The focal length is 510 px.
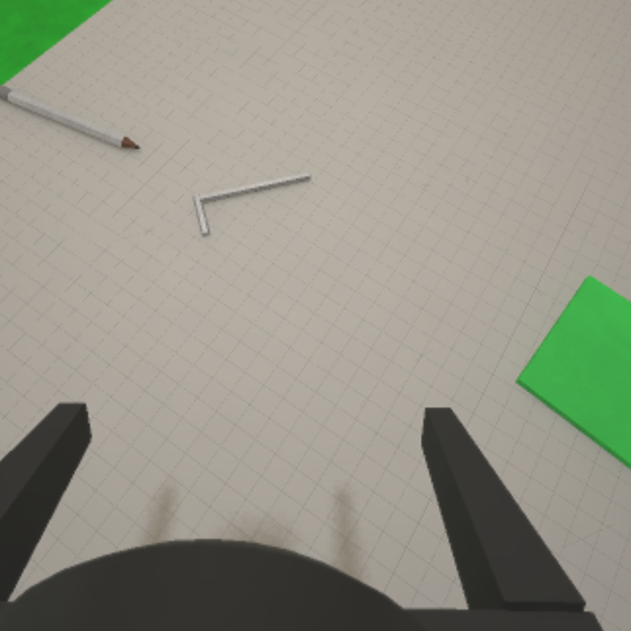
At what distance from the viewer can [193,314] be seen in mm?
318

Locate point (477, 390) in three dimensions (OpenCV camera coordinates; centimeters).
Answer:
(9.6, 4.4, 31.4)

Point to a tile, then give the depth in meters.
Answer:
[624, 381], 0.317 meters

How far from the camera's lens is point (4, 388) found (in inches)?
11.57

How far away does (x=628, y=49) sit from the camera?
1.420ft

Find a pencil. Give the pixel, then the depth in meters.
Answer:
(65, 118), 0.356 meters

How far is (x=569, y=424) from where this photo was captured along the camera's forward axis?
12.25 inches

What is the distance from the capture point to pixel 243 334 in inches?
12.45

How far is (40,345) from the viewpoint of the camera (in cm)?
30.4

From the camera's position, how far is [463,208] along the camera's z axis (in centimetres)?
36.1

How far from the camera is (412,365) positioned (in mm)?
317

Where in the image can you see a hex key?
(238, 193)
